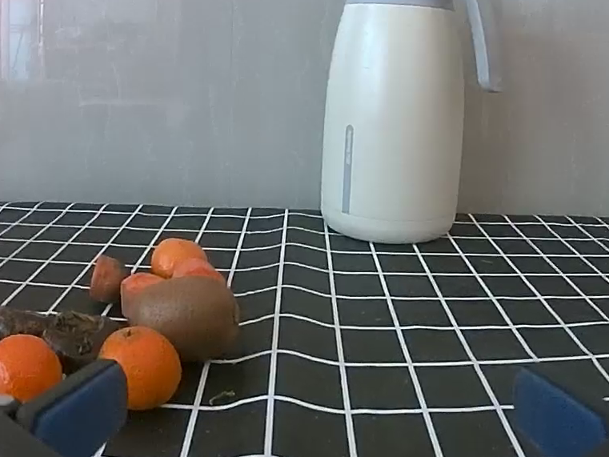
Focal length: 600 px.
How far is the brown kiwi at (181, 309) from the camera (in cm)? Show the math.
Actual size ≈ 4.5 cm
Edge pixels: (176, 279), (190, 361)
Size in pixels = √((190 − 176)² + (361 − 279)²) = 83 px
Distance from the camera = focal length × actual size / size in pixels = 600 × 4.5 / 83 = 32.5 cm
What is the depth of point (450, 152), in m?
0.509
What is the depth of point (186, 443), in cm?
24.9
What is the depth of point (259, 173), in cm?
62.0
